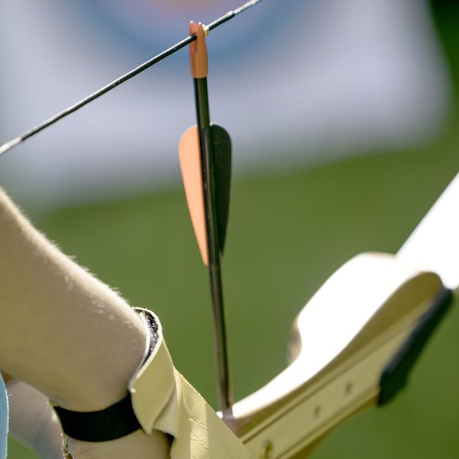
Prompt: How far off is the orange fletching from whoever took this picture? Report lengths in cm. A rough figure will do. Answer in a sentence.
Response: Along the camera's viewing axis, the orange fletching is 94 centimeters out.

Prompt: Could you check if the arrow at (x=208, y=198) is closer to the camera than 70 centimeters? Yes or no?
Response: no

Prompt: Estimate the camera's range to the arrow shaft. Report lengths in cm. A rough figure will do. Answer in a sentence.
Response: From the lens, the arrow shaft is about 96 centimeters away.

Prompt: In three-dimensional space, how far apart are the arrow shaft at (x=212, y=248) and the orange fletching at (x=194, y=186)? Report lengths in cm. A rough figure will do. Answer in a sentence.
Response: The estimated distance from the orange fletching at (x=194, y=186) to the arrow shaft at (x=212, y=248) is 4 centimeters.

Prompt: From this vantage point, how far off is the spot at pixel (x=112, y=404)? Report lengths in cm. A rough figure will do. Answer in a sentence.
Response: Relative to the camera, the spot at pixel (x=112, y=404) sits at a depth of 78 centimeters.

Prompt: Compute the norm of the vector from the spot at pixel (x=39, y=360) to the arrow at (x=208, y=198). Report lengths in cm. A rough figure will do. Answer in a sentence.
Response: The spot at pixel (x=39, y=360) and the arrow at (x=208, y=198) sit about 22 centimeters from each other.

